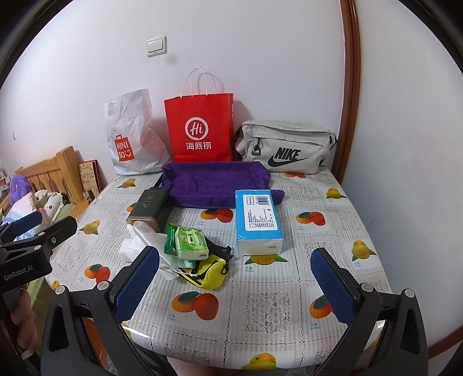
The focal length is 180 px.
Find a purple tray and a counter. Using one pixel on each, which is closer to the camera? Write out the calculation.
Purple tray: at (214, 182), depth: about 57.8 cm
Counter: at (289, 304), depth: about 26.2 cm
Depths: 26.2 < 57.8
Closer to the camera: counter
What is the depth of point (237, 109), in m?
0.655
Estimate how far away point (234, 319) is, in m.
0.244
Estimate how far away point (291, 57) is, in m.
0.513
